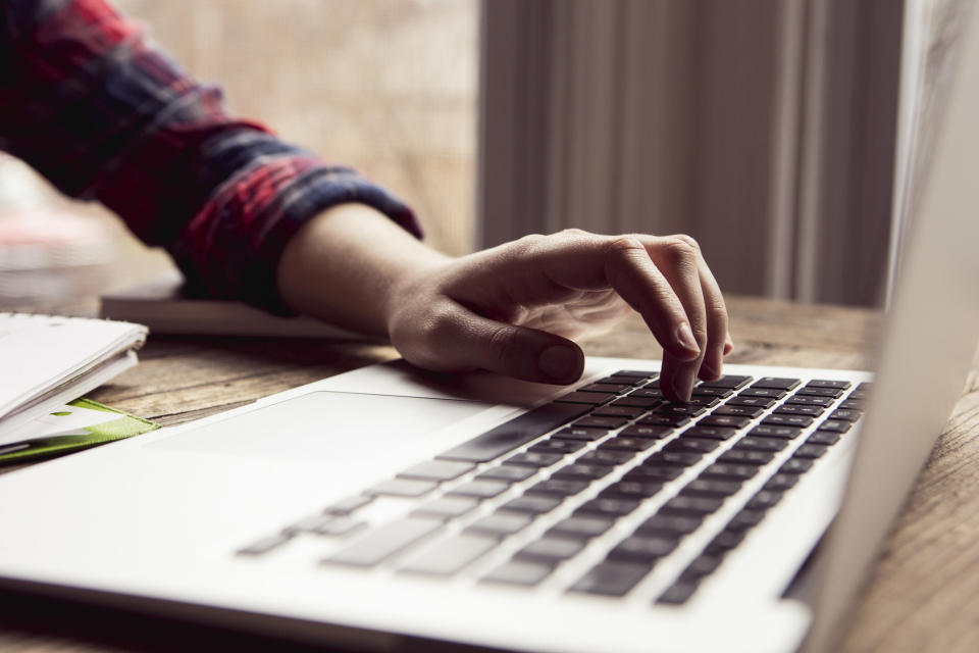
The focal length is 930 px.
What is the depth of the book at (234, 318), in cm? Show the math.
Edges: (100, 310), (366, 339)
Actual size ~ 25.0 cm
Size in the image = sqrt((366 - 100)**2 + (339 - 310)**2) = 268 px
Depth = focal length * actual size / size in the image = 930 * 25.0 / 268 = 86.8 cm
